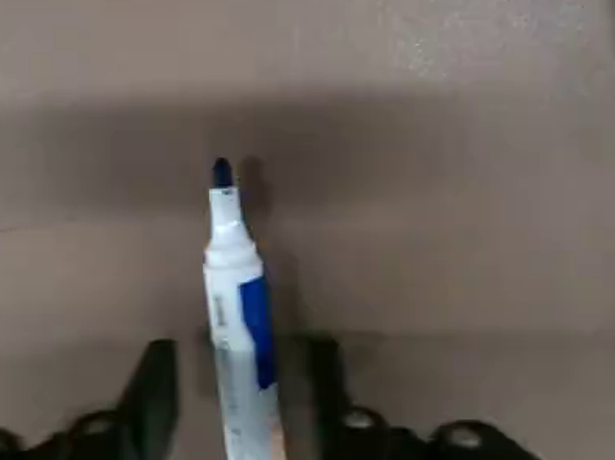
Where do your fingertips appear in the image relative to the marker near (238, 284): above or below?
The fingertips appear below the marker near (238, 284) in the image.
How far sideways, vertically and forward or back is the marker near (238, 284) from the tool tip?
Head 0.0 inches left, 1.0 inches up and 0.5 inches back.
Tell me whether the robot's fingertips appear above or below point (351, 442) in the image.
The robot's fingertips appear above point (351, 442) in the image.
